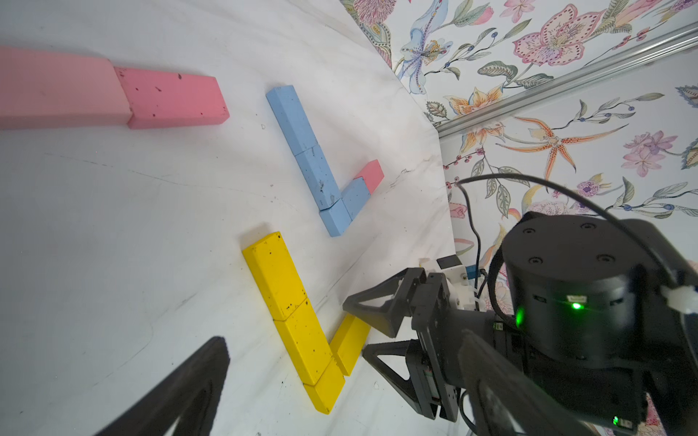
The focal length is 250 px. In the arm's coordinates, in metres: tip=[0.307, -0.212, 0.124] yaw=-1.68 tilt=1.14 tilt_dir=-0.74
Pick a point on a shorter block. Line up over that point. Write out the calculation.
Shorter block: at (347, 342)
Going straight down, the gripper lands at: (209, 334)
Error right in the picture: about 0.128 m
Error up in the picture: about -0.014 m
Picture right, in the arm's axes = (cos(yaw), sin(yaw)) = (cos(-1.68), sin(-1.68)) = (-0.109, -0.994)
Picture up, in the arm's axes = (-sin(yaw), cos(yaw)) = (0.994, -0.109)
Move = error right * picture right + error up * picture up = 0.128 * (-0.109, -0.994) + (-0.014) * (0.994, -0.109) = (-0.028, -0.126) m
Goal = tip + move = (0.307, -0.212) + (-0.028, -0.126) = (0.279, -0.338) m
Length of the move = sqrt((-0.028)^2 + (-0.126)^2) = 0.129 m
Lined up before moving (within 0.02 m)? 0.129 >= 0.02, so no
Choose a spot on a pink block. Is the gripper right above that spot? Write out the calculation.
Pink block: at (59, 89)
Going straight down, the gripper lands at: (209, 334)
Error right in the picture: about -0.097 m
Error up in the picture: about 0.107 m
Picture right, in the arm's axes = (cos(yaw), sin(yaw)) = (cos(-1.68), sin(-1.68)) = (-0.109, -0.994)
Picture up, in the arm's axes = (-sin(yaw), cos(yaw)) = (0.994, -0.109)
Move = error right * picture right + error up * picture up = -0.097 * (-0.109, -0.994) + 0.107 * (0.994, -0.109) = (0.117, 0.085) m
Goal = tip + move = (0.307, -0.212) + (0.117, 0.085) = (0.424, -0.127) m
Length of the move = sqrt(0.117^2 + 0.085^2) = 0.145 m
Lined up (within 0.02 m)? 0.145 >= 0.02, so no
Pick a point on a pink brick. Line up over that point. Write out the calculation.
Pink brick: at (372, 173)
Going straight down, the gripper lands at: (209, 334)
Error right in the picture: about 0.182 m
Error up in the picture: about 0.184 m
Picture right, in the arm's axes = (cos(yaw), sin(yaw)) = (cos(-1.68), sin(-1.68)) = (-0.109, -0.994)
Picture up, in the arm's axes = (-sin(yaw), cos(yaw)) = (0.994, -0.109)
Move = error right * picture right + error up * picture up = 0.182 * (-0.109, -0.994) + 0.184 * (0.994, -0.109) = (0.163, -0.201) m
Goal = tip + move = (0.307, -0.212) + (0.163, -0.201) = (0.470, -0.413) m
Length of the move = sqrt(0.163^2 + (-0.201)^2) = 0.259 m
Lined up before moving (within 0.02 m)? 0.259 >= 0.02, so no
